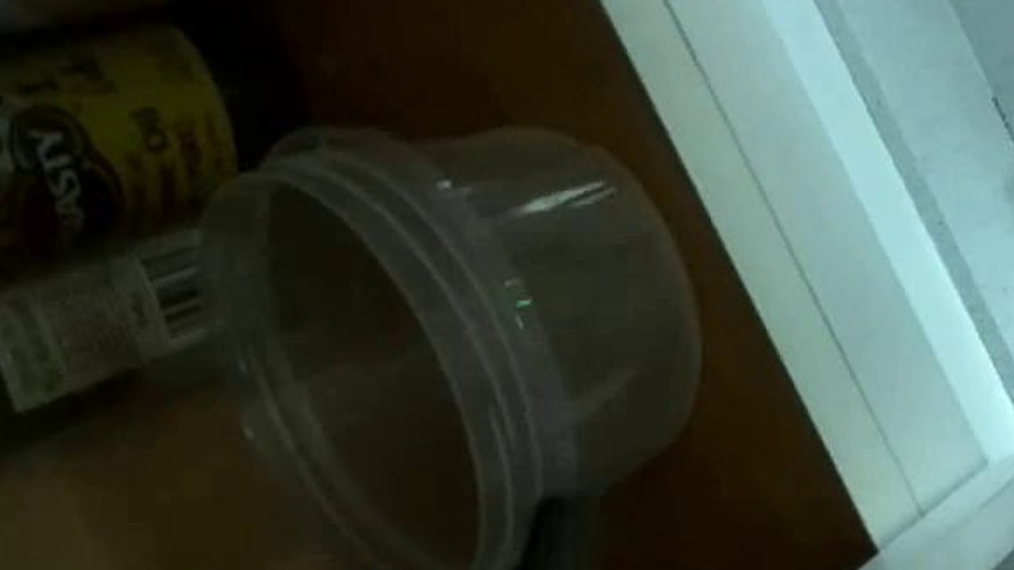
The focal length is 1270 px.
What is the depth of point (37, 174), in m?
0.337
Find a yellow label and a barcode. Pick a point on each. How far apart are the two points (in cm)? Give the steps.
Yellow label: at (54, 144), depth ≈ 33.8 cm
Barcode: at (170, 265), depth ≈ 41.6 cm
Difference across the image ≈ 2.4 cm
Depth difference = 41.6 − 33.8 = 7.8 cm
Distance = √(difference across the image² + depth difference²) = √(2.4² + 7.8²) = 8.2 cm
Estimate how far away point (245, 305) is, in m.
0.317
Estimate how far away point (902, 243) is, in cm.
79.0
